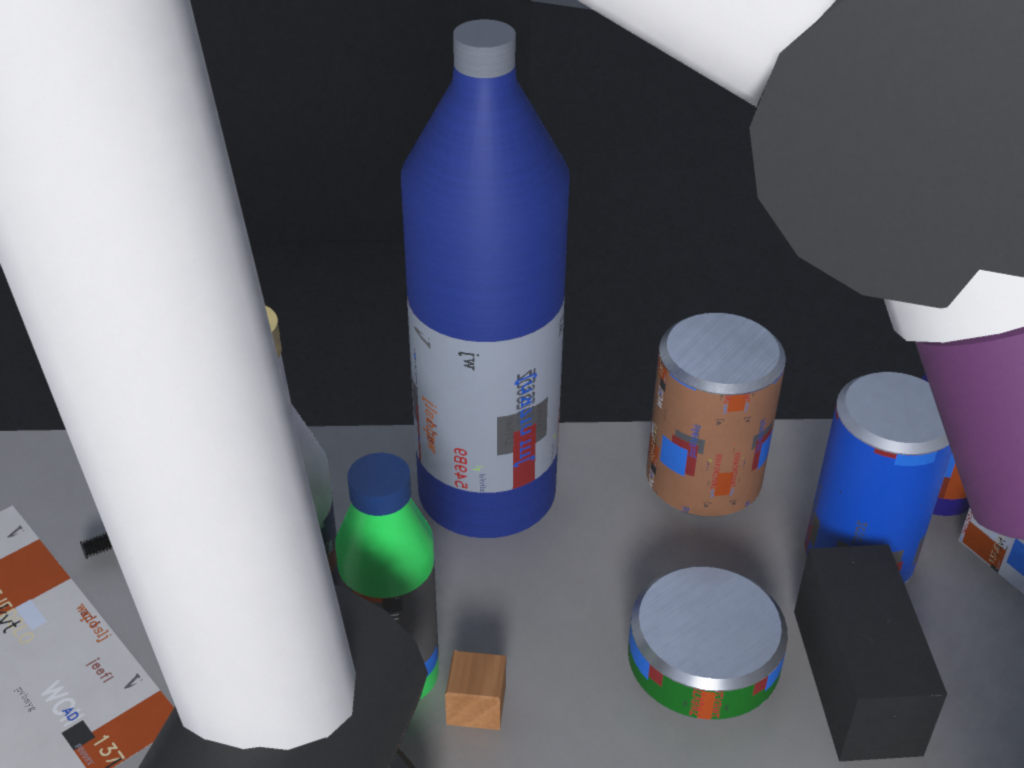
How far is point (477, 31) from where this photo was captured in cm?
63.0

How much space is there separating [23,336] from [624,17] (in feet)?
6.572

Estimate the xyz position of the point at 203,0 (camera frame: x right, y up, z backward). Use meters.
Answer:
(-0.486, 0.604, -2.055)

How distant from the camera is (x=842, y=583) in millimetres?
703

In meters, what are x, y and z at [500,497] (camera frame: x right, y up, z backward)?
(-0.007, -0.068, -0.777)

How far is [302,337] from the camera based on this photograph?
2.159 meters

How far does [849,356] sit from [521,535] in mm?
1447

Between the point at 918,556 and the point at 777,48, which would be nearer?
the point at 777,48

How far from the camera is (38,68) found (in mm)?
329

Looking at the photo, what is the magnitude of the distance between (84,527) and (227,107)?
1497 mm

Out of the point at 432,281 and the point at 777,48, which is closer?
the point at 777,48

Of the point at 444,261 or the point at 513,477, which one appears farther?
the point at 513,477

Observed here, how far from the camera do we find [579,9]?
310.2cm

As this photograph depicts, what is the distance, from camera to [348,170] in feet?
7.436

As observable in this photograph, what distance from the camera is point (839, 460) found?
2.361ft

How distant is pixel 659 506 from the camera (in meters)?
0.821

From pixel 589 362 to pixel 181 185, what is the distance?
5.788ft
